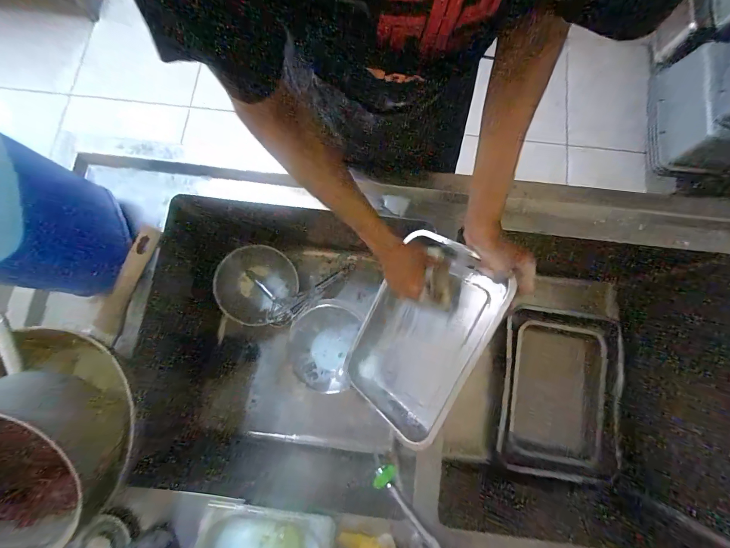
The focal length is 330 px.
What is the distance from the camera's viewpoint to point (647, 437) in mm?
704

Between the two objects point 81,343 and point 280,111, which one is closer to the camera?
point 280,111

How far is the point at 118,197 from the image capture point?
2.016ft

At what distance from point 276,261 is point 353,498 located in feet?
1.980

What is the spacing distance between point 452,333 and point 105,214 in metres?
0.637

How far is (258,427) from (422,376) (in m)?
0.488

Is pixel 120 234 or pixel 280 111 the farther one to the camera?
pixel 120 234

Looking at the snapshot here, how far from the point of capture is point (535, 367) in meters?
0.936

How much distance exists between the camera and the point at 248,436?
795 mm

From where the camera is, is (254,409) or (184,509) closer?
(184,509)

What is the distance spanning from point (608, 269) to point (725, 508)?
0.498 m

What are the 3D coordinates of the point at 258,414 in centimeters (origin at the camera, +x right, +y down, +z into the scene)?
(-26.7, 35.0, 81.9)

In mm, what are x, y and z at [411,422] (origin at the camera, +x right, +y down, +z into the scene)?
(77, 245, 541)

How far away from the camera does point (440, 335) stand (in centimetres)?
55.6

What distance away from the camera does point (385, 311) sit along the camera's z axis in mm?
620

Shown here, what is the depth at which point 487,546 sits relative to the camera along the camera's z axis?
2.285 ft

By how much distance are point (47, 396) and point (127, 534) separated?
25.3 centimetres

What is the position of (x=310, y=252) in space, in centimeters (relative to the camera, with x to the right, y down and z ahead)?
(-14.8, -5.9, 89.6)

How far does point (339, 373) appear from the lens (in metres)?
0.792

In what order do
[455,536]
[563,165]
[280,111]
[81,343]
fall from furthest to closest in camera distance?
[563,165], [455,536], [81,343], [280,111]

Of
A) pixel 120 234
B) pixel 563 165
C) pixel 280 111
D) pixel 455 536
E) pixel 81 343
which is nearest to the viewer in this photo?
pixel 280 111

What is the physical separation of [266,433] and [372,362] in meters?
0.399

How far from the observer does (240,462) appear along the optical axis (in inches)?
30.10
